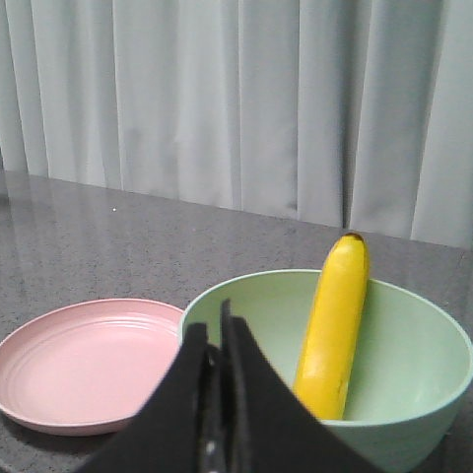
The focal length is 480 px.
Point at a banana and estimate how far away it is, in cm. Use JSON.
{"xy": [324, 367], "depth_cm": 36.4}
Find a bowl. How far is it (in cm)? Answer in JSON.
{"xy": [414, 359], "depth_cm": 37.9}
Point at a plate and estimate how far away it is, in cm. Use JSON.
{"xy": [77, 370], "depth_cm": 46.3}
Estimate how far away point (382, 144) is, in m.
0.762
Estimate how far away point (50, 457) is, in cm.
36.7
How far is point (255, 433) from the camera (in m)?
0.070
